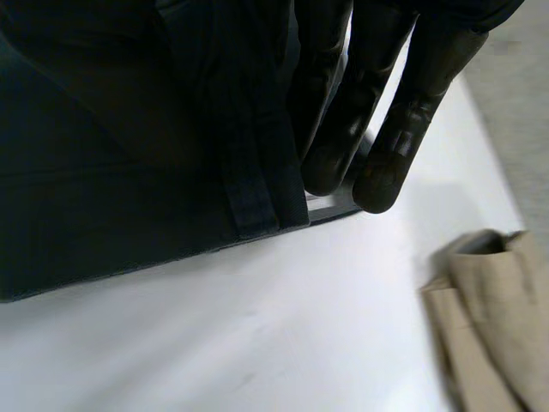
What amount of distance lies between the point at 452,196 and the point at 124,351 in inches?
15.72

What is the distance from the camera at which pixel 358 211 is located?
0.28 m

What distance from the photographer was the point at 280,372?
0.652ft

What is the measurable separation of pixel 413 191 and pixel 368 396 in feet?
0.67

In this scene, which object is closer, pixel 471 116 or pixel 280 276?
pixel 280 276

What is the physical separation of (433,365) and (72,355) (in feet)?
0.93

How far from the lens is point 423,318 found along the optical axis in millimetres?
302

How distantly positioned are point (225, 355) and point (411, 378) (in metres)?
0.18

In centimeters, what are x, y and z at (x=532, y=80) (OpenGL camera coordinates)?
(40.8, 19.3, -52.5)

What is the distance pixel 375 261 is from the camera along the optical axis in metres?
0.28

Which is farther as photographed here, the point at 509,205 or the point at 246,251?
the point at 509,205

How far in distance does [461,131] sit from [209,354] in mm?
498

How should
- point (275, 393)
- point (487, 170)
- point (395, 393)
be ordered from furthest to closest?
1. point (487, 170)
2. point (395, 393)
3. point (275, 393)

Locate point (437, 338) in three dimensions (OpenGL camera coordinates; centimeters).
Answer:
(15.2, -12.5, -30.9)

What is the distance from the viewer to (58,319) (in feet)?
0.46

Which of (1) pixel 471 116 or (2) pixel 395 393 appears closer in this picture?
(2) pixel 395 393

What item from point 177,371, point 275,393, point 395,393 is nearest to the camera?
point 177,371

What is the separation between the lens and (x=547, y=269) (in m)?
0.36

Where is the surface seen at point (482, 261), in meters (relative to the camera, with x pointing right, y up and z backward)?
(0.174, -0.048, -0.277)

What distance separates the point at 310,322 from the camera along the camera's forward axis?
22.2 centimetres

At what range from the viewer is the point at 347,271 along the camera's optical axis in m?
0.26

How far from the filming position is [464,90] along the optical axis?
22.70 inches

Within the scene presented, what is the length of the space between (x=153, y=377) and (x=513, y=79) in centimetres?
65.2
